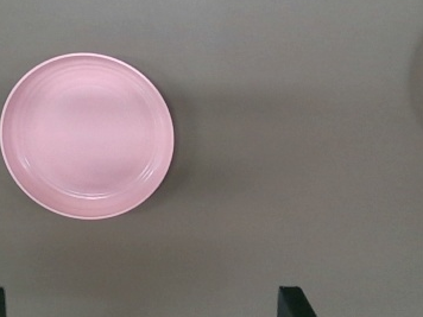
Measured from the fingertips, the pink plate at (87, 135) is 39.8 centimeters away.
